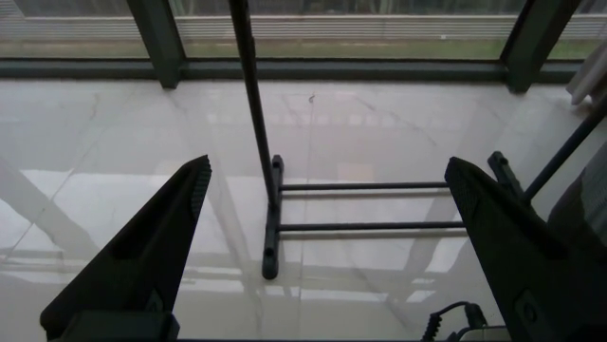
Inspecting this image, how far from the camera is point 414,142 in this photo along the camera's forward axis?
111.4cm

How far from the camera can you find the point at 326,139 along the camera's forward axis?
1141 mm

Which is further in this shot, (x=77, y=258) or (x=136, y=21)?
(x=136, y=21)

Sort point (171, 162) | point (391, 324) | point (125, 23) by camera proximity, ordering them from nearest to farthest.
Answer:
1. point (391, 324)
2. point (171, 162)
3. point (125, 23)

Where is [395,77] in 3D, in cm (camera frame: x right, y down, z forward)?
(42.3, -41.6, 136.2)

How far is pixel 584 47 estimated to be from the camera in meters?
1.295

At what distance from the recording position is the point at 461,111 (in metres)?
1.220

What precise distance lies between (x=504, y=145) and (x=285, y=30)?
0.974 meters

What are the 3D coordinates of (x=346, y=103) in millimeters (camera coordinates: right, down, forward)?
(191, -283, 1279)

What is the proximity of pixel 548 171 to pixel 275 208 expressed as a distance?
719mm

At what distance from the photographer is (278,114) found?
1245mm

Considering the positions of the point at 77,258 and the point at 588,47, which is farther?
the point at 588,47

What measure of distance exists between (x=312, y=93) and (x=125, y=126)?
0.773 m

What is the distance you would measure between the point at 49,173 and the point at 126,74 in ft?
1.935

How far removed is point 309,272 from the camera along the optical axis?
80.6 cm

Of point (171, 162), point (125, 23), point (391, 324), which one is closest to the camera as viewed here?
point (391, 324)

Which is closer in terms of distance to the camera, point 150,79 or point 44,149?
point 44,149

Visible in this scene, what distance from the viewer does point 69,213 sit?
0.959 meters

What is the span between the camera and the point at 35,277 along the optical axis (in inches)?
32.34

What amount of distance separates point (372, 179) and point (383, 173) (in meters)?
0.047

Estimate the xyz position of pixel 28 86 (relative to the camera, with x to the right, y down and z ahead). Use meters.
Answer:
(-1.277, -0.397, 1.441)

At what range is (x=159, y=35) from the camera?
126.2cm

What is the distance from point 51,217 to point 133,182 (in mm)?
250
